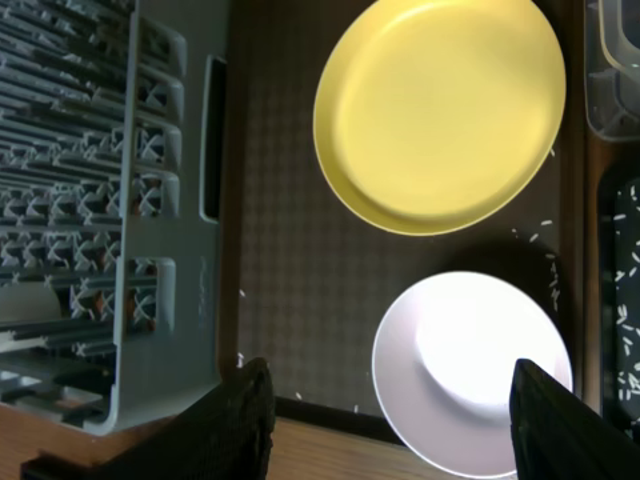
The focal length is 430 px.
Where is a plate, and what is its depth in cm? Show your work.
Pixel: (439, 104)
Endpoints: (315, 117), (560, 117)
Size in the image = 560 - 315 = 245 px
True size: about 18.4 cm
Depth = focal length * true size / size in the image = 430 * 18.4 / 245 = 32.3 cm
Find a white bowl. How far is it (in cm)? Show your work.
Pixel: (463, 326)
Endpoints: (411, 449), (519, 290)
Size in the image = sqrt((519 - 411)^2 + (449 - 290)^2) = 192 px
True size: about 12.3 cm
Depth = focal length * true size / size in the image = 430 * 12.3 / 192 = 27.5 cm
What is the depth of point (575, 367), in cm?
27.2
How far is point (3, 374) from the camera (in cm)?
43.9
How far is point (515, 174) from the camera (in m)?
0.293
